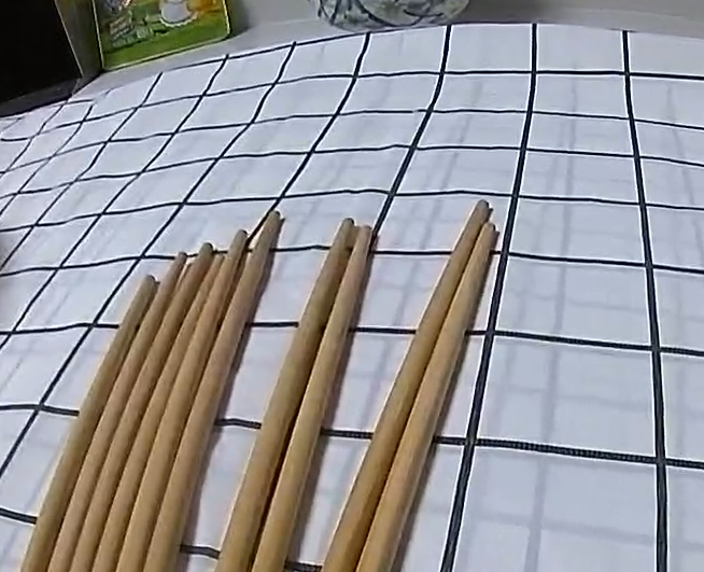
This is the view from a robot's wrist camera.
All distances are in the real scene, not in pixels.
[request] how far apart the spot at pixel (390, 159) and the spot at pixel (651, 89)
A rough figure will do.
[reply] ~137mm
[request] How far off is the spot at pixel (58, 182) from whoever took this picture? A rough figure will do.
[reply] ~353mm
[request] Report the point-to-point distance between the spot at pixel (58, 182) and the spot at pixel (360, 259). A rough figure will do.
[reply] ~222mm
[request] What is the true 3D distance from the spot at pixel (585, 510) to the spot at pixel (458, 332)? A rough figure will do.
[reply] ~65mm
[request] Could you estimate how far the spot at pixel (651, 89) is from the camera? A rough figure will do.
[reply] ~297mm
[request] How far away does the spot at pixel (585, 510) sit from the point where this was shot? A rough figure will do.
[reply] ~135mm
